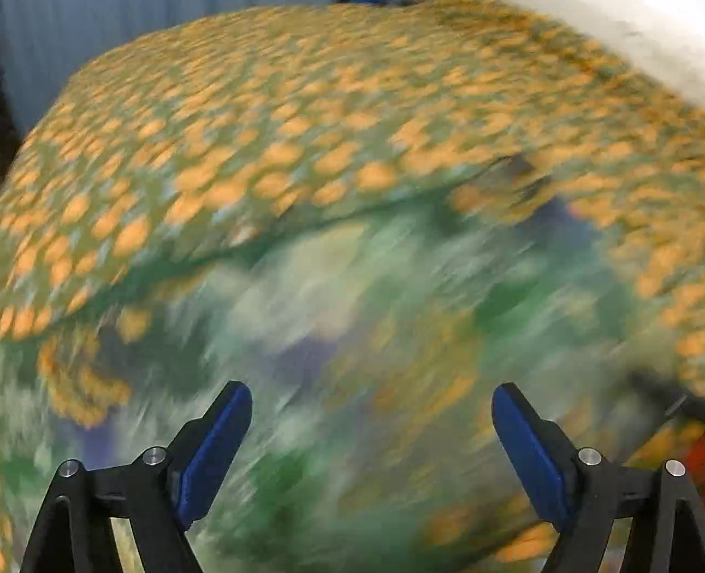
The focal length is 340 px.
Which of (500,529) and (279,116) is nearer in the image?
(500,529)

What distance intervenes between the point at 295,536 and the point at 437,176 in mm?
402

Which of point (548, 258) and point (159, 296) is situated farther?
point (548, 258)

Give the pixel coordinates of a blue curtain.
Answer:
(154, 3)

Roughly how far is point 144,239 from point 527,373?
15.00 inches

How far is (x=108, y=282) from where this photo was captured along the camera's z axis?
26.3cm

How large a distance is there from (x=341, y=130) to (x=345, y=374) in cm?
35.9

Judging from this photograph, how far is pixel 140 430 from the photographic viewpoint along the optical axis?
0.623ft

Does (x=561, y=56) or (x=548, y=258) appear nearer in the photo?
(x=548, y=258)

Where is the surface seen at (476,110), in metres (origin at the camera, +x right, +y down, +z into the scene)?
(0.236, -0.345, 0.558)

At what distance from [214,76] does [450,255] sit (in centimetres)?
63.8

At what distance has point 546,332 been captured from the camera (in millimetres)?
259

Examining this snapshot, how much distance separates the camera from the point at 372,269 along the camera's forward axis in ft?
0.933

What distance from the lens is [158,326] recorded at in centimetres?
24.1

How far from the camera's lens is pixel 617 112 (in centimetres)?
65.0

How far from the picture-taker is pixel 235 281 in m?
0.272

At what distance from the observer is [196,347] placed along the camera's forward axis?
23.6cm

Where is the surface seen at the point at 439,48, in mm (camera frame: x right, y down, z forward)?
(249, -719, 805)
